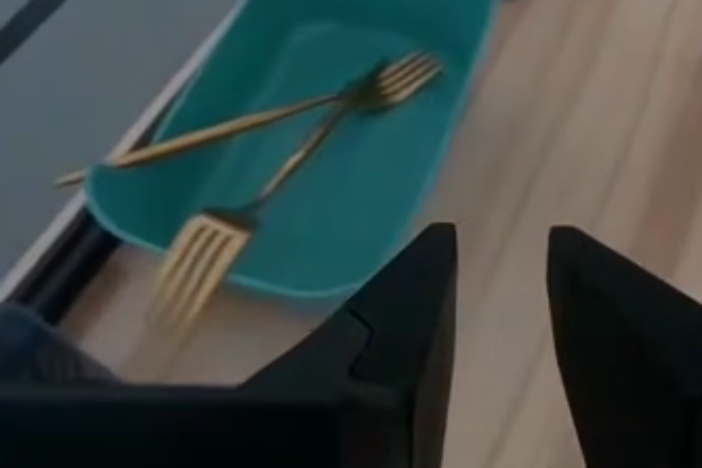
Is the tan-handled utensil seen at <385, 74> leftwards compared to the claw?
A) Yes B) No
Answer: A
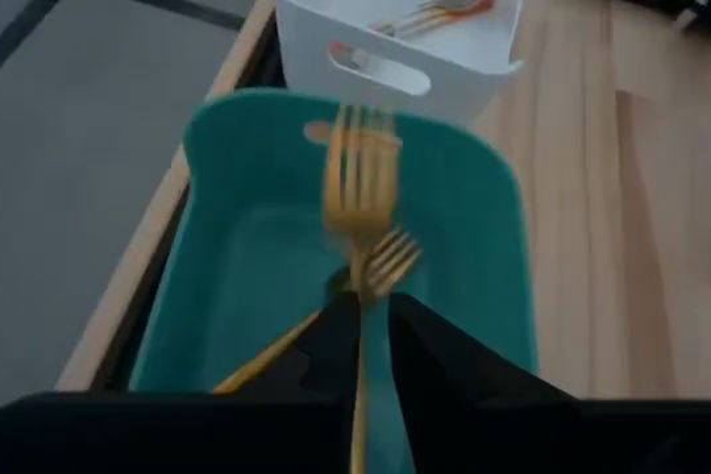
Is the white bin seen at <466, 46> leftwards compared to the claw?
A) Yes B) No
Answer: B
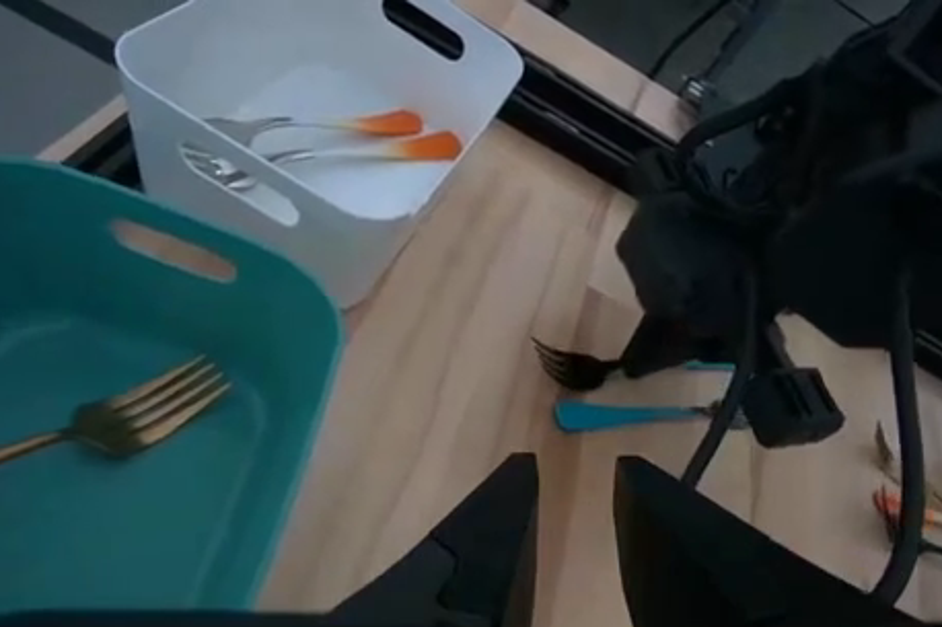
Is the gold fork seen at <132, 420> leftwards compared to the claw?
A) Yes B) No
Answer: A
